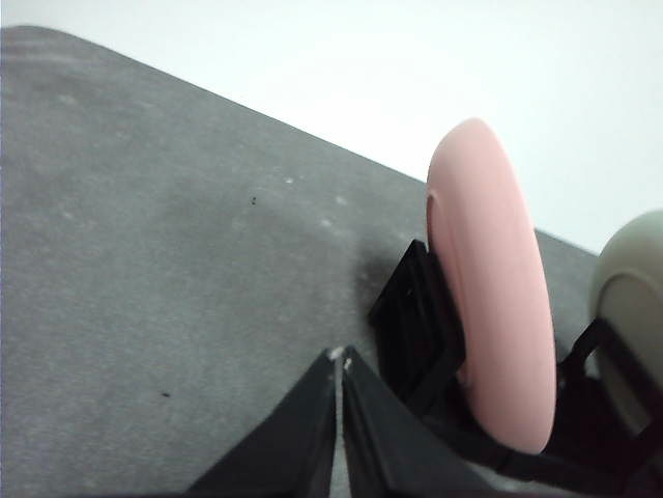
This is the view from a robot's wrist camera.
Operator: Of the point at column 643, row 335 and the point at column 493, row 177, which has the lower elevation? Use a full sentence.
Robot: Of the point at column 643, row 335 and the point at column 493, row 177, the point at column 643, row 335 is lower.
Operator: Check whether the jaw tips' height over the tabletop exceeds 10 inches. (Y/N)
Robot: N
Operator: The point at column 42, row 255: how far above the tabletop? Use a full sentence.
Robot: Relative to the tabletop, the height of the point at column 42, row 255 is 0.0 inches.
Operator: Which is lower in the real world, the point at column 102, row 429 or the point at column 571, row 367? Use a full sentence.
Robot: The one that's lower is the point at column 102, row 429.
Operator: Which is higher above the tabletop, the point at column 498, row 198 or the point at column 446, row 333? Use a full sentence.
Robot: The one that's higher is the point at column 498, row 198.
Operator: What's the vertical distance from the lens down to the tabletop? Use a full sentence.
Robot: The camera is 8.3 inches above the tabletop.
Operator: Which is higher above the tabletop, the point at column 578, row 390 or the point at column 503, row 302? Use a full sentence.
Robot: The one that's higher is the point at column 503, row 302.
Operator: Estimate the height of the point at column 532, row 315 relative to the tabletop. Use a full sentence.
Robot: Measured up from the tabletop, the point at column 532, row 315 is at 5.0 inches.
